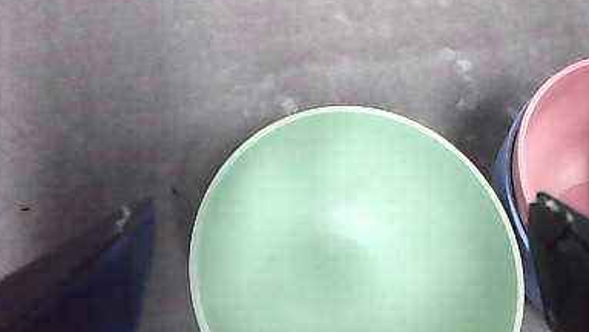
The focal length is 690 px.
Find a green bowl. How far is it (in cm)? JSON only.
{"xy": [358, 285], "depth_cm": 36.9}
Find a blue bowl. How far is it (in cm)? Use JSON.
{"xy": [502, 175], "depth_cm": 35.8}
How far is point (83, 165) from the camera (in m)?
0.375
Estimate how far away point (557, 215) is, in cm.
11.9
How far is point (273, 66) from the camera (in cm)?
43.3
